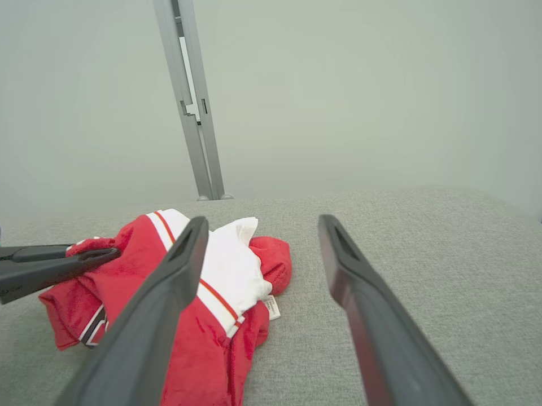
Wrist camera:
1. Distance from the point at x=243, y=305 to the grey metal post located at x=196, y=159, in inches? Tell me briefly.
Around 23.5 inches, point to point.
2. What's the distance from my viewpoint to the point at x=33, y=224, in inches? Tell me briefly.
I'd say 17.7 inches.
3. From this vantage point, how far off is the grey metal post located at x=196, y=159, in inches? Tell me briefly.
I'd say 29.6 inches.
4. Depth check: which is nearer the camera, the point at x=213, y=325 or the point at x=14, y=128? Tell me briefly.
The point at x=213, y=325, by the look of it.
